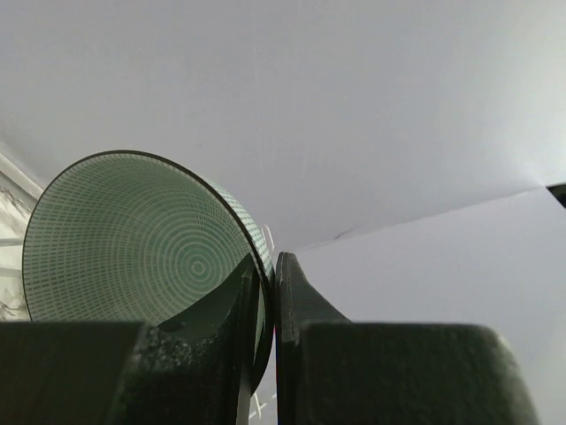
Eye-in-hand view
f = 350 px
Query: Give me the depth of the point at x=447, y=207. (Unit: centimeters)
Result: around 77.2cm
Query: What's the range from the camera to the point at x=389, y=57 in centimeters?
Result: around 35.0cm
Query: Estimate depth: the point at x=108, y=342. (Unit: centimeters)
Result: around 3.3cm
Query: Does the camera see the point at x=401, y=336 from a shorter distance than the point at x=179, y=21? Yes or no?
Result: yes
